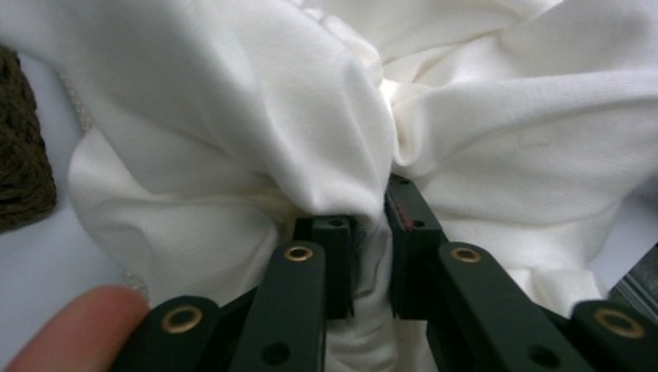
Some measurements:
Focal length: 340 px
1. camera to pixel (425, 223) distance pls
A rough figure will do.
3 in.
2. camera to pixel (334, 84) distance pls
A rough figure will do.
3 in.
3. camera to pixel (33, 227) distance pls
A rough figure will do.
5 in.
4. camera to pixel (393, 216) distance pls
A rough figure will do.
3 in.
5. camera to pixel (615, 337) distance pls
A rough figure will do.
2 in.
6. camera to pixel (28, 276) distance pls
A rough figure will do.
5 in.
